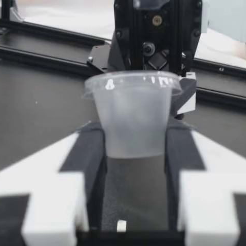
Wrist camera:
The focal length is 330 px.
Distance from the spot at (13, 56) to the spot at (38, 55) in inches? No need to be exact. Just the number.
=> 2
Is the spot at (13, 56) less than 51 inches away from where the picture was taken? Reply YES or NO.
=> YES.
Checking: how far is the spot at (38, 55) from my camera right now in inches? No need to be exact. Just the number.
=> 25
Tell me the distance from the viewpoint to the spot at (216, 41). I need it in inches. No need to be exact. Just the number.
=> 35
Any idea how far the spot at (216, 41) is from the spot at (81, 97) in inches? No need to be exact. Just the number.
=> 20
